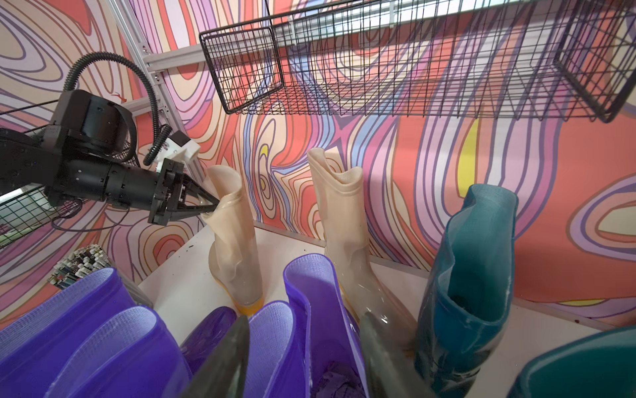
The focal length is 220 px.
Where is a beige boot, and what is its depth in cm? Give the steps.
Location: (233, 260)
Endpoints: (213, 243), (255, 237)
Size in the image = sqrt((255 - 213)^2 + (243 - 237)^2) = 42 px
Real size ≈ 7.5 cm
Depth = focal length * real size / size in the image = 220 * 7.5 / 42 = 39.3 cm
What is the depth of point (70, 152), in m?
0.275
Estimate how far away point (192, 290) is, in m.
0.555
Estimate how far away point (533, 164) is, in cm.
32.9
